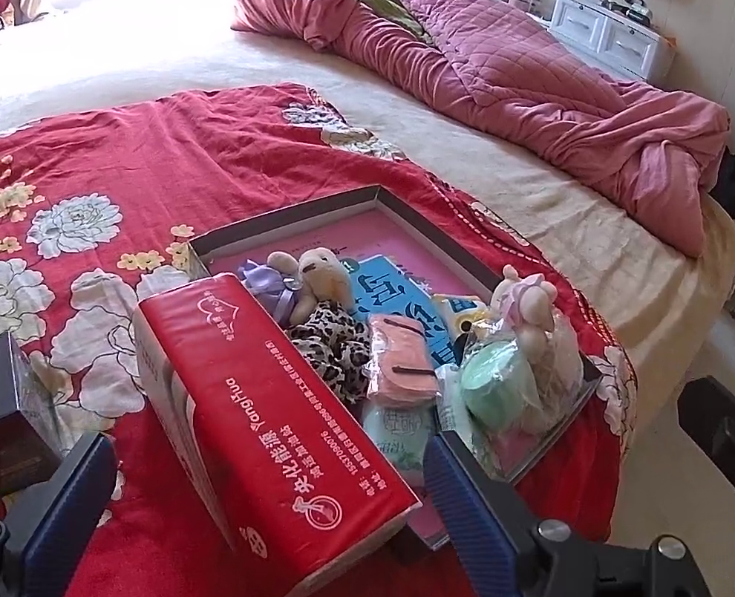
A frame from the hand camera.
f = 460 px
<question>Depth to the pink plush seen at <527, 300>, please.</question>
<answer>29.2 cm</answer>
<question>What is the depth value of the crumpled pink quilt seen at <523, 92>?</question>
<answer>75.9 cm</answer>
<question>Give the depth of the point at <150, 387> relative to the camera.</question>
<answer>24.9 cm</answer>
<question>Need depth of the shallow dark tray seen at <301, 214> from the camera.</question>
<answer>43.2 cm</answer>
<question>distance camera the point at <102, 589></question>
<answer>18.3 cm</answer>
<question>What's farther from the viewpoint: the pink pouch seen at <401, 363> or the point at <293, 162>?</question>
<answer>the point at <293, 162></answer>
